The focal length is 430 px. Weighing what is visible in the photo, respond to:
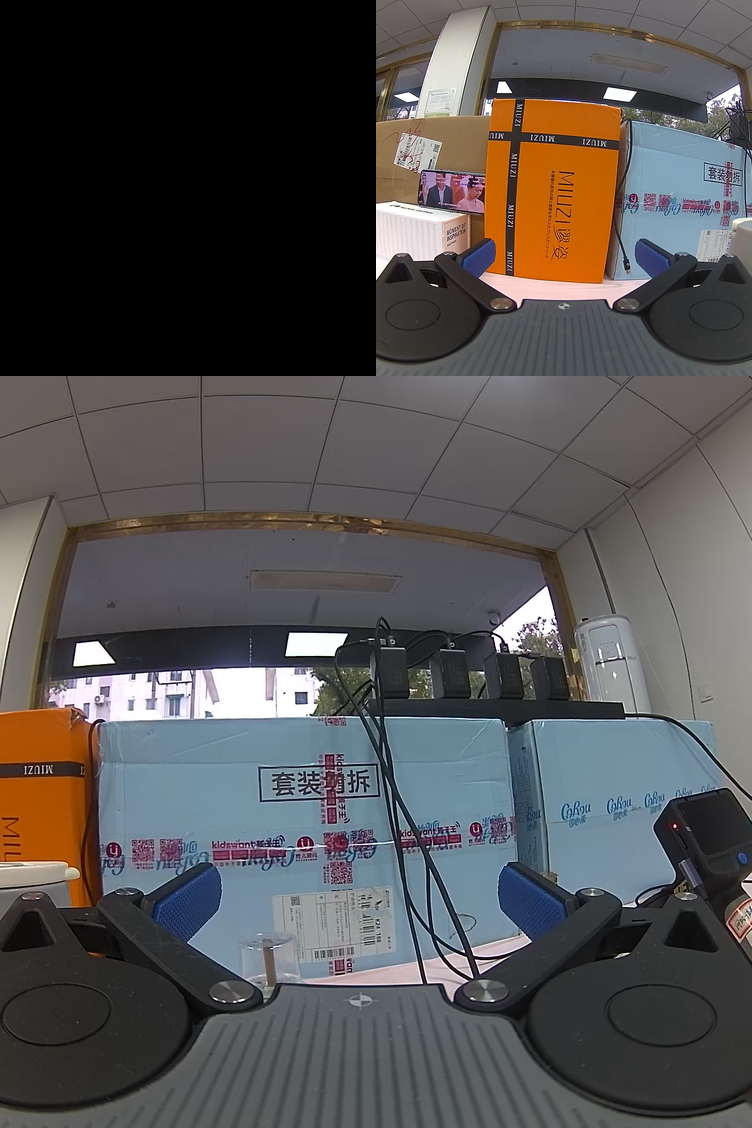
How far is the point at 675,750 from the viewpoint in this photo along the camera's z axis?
2.049ft

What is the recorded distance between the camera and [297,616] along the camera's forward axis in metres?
3.73

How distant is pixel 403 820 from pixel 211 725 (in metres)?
0.23

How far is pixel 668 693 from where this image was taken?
2035 mm

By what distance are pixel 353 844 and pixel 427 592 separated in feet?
11.21

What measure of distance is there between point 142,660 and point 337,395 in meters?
2.90

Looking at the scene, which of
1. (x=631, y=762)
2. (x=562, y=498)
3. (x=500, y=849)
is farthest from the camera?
(x=562, y=498)

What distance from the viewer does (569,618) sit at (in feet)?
9.04

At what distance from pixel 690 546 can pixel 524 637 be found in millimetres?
1931

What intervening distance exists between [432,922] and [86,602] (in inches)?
143.44

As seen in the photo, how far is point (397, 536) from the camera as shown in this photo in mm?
2600

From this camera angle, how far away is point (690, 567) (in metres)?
1.75

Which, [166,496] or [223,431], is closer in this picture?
[223,431]

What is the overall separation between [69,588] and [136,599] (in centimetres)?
58.8

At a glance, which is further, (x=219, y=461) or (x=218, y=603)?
(x=218, y=603)

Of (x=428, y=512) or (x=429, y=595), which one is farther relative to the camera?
(x=429, y=595)

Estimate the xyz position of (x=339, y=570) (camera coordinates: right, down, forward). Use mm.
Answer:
(-273, -1373, 3081)

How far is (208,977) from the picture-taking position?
6.0 cm

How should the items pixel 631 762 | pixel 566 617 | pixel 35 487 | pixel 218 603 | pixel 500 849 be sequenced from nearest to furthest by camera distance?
pixel 500 849
pixel 631 762
pixel 35 487
pixel 566 617
pixel 218 603

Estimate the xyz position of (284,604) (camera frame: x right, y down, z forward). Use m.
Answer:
(-0.782, -1.271, 3.538)

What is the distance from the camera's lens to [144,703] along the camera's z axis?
11.168 ft

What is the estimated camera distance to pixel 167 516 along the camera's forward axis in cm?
210.5

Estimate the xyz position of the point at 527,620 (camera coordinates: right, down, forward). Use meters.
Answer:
(1.334, -1.158, 3.527)
